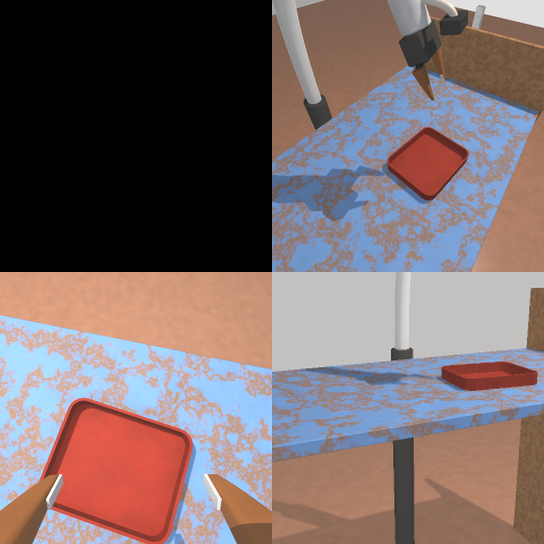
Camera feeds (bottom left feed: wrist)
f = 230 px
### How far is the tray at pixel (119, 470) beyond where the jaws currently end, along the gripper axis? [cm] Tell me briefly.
The tray at pixel (119, 470): 25.7cm.

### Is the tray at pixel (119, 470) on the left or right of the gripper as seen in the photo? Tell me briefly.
The answer is left.

